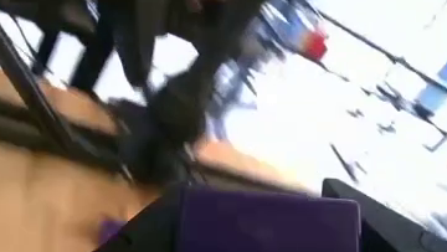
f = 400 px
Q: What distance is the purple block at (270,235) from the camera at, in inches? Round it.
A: About 3 inches.
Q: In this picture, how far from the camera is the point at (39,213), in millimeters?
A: About 466 millimeters.
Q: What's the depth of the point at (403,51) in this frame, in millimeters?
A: About 4036 millimeters.
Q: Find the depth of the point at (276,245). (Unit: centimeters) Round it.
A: About 7 centimeters.
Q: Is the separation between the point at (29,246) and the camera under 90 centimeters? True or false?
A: True.
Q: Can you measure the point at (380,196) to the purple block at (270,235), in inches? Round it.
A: About 140 inches.
